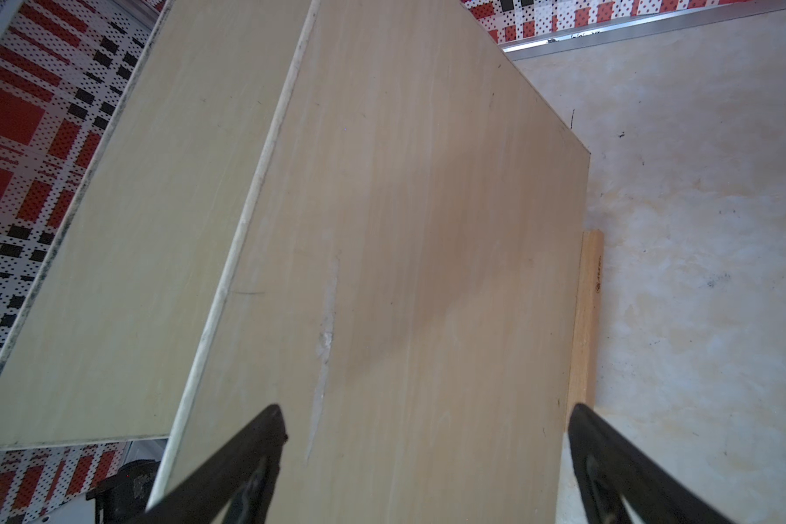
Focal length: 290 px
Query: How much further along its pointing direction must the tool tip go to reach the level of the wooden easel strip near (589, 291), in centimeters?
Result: Close to 19.2 cm.
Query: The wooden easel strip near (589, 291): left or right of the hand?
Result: Pretty sure it's right.
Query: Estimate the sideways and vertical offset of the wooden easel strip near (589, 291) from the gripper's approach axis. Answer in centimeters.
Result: The gripper should go 16.8 cm right and 7.4 cm down.
